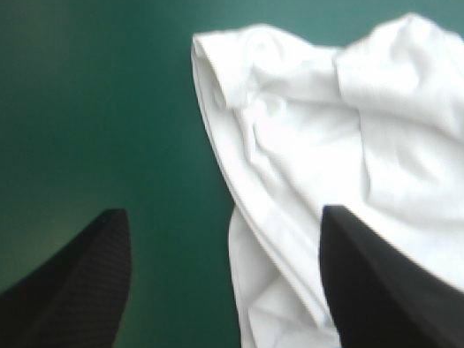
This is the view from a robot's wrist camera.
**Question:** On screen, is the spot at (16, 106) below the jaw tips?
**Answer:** no

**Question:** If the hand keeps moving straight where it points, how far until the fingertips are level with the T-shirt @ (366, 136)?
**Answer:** 19.1 cm

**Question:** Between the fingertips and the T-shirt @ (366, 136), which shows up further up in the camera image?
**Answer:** the T-shirt @ (366, 136)

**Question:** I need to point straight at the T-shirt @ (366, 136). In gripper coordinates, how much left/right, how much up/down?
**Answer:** right by 10.5 cm, down by 4.9 cm

